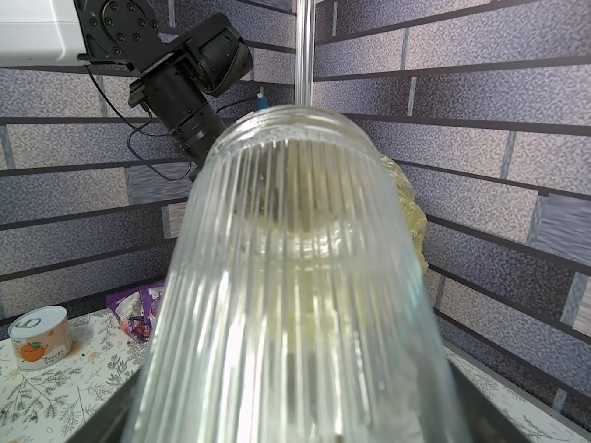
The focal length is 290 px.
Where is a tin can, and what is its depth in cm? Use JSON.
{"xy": [38, 332], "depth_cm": 46.9}
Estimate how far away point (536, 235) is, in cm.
46.0
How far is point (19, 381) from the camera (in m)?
0.457
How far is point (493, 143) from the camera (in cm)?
49.1
